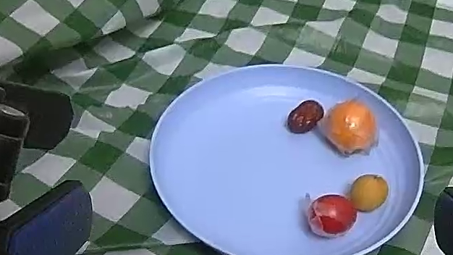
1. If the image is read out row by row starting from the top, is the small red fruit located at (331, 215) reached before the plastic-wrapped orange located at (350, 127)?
no
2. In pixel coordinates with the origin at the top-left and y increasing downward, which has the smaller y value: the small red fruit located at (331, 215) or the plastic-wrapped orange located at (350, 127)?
the plastic-wrapped orange
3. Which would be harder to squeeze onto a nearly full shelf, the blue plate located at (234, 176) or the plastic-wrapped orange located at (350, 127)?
the blue plate
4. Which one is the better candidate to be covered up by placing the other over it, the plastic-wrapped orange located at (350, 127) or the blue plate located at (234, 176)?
the plastic-wrapped orange
